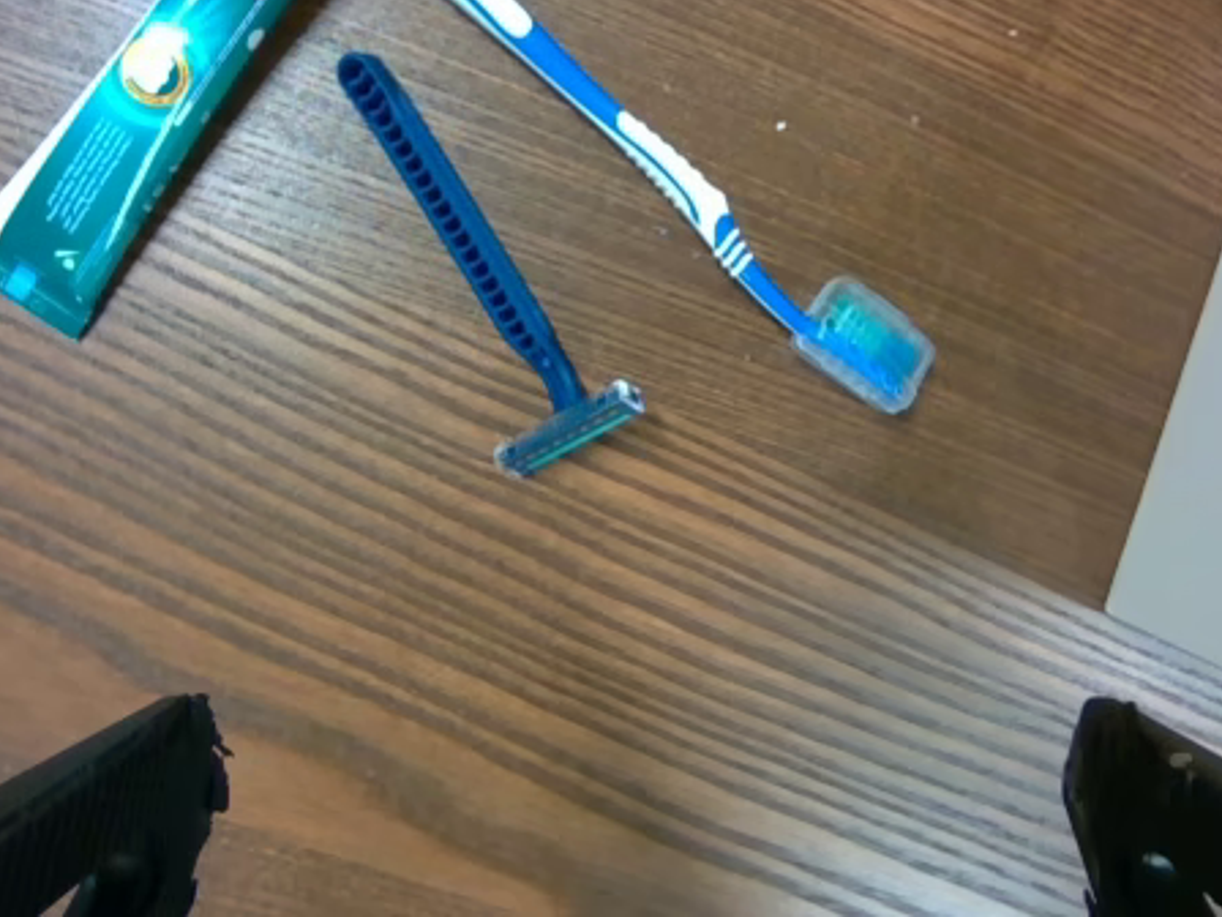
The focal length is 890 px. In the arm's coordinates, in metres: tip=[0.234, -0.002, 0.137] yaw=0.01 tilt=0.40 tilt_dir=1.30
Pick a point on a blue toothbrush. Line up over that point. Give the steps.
Blue toothbrush: at (860, 342)
Spot straight below the gripper: (583, 510)
Gap right in the image ≈ 0.074 m
Gap up in the image ≈ 0.046 m
Image right, in the arm's axes = (cos(yaw), sin(yaw)) = (cos(0.01), sin(0.01)) = (1.000, 0.010)
Image up, in the arm's axes = (-sin(yaw), cos(yaw)) = (-0.010, 1.000)
Move = gap right * image right + gap up * image up = 0.074 * (1.000, 0.010) + 0.046 * (-0.010, 1.000) = (0.074, 0.047) m
Target = tip + move = (0.234, -0.002) + (0.074, 0.047) = (0.308, 0.045) m
Distance to move = sqrt(0.074^2 + 0.047^2) = 0.088 m
Lined up before moving (within 0.02 m)? 0.088 >= 0.02, so no
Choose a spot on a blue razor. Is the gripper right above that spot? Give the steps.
Blue razor: at (587, 413)
Spot straight below the gripper: (583, 510)
Gap right in the image ≈ 0.000 m
Gap up in the image ≈ 0.027 m
Image right, in the arm's axes = (cos(yaw), sin(yaw)) = (cos(0.01), sin(0.01)) = (1.000, 0.010)
Image up, in the arm's axes = (-sin(yaw), cos(yaw)) = (-0.010, 1.000)
Move = gap right * image right + gap up * image up = 0.000 * (1.000, 0.010) + 0.027 * (-0.010, 1.000) = (0.000, 0.027) m
Target = tip + move = (0.234, -0.002) + (0.000, 0.027) = (0.234, 0.025) m
Distance to move = sqrt(0.000^2 + 0.027^2) = 0.027 m
Lined up (within 0.02 m)? 0.027 >= 0.02, so no
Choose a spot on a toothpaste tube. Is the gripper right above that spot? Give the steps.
Toothpaste tube: at (42, 246)
Spot straight below the gripper: (583, 510)
Gap right in the image ≈ -0.132 m
Gap up in the image ≈ 0.067 m
Image right, in the arm's axes = (cos(yaw), sin(yaw)) = (cos(0.01), sin(0.01)) = (1.000, 0.010)
Image up, in the arm's axes = (-sin(yaw), cos(yaw)) = (-0.010, 1.000)
Move = gap right * image right + gap up * image up = -0.132 * (1.000, 0.010) + 0.067 * (-0.010, 1.000) = (-0.133, 0.066) m
Target = tip + move = (0.234, -0.002) + (-0.133, 0.066) = (0.101, 0.064) m
Distance to move = sqrt((-0.133)^2 + 0.066^2) = 0.148 m
Lined up (within 0.02 m)? 0.148 >= 0.02, so no
